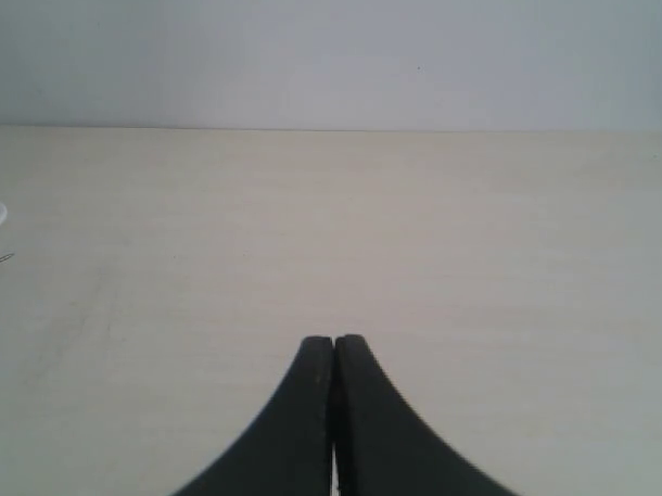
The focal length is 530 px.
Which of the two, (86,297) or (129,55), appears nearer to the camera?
(86,297)

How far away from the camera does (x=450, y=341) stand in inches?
14.95

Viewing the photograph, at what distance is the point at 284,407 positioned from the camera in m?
0.087

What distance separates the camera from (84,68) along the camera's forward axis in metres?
0.630

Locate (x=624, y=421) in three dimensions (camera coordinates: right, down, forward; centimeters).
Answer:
(17.6, 10.4, 33.0)

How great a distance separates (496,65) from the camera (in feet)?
2.024

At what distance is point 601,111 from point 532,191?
19.0 centimetres

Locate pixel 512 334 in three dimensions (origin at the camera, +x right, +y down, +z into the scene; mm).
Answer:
(129, 61, 386)

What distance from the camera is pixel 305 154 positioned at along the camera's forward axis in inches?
24.29

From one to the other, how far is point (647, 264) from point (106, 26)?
0.598 metres

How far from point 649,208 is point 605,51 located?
198mm

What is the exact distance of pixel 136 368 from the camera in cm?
35.5

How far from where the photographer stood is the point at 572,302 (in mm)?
416

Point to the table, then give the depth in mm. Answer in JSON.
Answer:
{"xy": [417, 236], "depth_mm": 485}

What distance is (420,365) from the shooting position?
36.1 cm

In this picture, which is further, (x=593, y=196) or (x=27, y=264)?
(x=593, y=196)

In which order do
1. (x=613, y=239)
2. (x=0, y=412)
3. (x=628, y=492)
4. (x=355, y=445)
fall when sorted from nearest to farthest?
(x=355, y=445)
(x=628, y=492)
(x=0, y=412)
(x=613, y=239)

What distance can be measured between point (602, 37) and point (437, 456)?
65.0 centimetres
